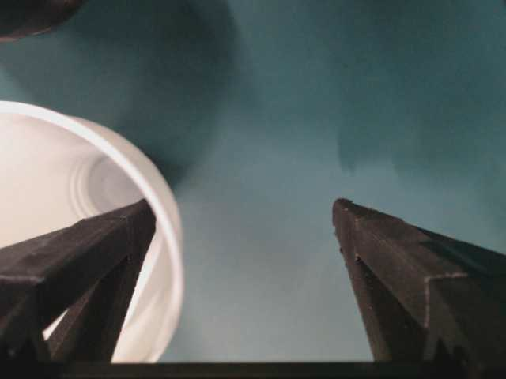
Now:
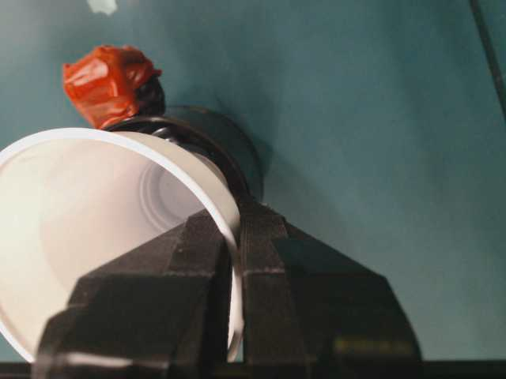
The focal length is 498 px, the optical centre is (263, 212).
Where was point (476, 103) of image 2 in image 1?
out of view
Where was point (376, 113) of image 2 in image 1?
out of view
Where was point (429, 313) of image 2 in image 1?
[361, 127]
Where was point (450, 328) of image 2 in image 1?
[391, 149]
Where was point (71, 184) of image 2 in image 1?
out of view
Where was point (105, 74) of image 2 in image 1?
out of view
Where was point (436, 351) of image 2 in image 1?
[374, 185]
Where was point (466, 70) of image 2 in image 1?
out of view
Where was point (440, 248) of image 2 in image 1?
[367, 25]
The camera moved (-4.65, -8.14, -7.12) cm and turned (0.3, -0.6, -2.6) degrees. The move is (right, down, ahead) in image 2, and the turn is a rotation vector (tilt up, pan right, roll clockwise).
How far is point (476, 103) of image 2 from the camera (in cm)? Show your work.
In image 1: out of view, so can't triangulate
Depth ≈ 22.5 cm
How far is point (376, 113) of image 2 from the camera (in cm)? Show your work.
In image 1: out of view, so can't triangulate
Depth ≈ 23.0 cm
